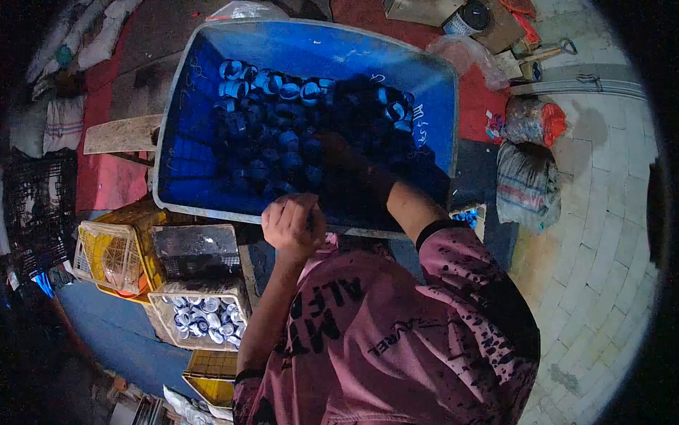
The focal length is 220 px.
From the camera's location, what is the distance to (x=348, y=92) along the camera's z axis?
57.5 centimetres

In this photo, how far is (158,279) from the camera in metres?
0.774

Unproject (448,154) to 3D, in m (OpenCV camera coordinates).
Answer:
(0.239, -0.126, 0.426)

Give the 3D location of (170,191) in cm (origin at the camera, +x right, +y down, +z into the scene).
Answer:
(-40.3, -5.2, 40.5)

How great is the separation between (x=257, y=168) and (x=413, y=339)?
1.676 ft

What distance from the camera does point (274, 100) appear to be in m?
0.535

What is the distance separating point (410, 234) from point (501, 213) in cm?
161.9

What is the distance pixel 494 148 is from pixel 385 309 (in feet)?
6.019

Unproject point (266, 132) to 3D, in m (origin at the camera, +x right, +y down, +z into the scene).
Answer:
(-0.191, -0.212, 0.527)

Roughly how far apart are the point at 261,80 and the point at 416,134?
0.465 meters

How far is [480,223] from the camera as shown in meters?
1.433

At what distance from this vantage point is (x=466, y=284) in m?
0.208

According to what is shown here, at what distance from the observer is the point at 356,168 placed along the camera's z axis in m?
0.570

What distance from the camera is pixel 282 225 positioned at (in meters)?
0.337

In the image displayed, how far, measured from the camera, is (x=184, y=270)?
811 mm

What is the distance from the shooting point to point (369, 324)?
0.227m

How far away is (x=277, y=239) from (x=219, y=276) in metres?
0.708
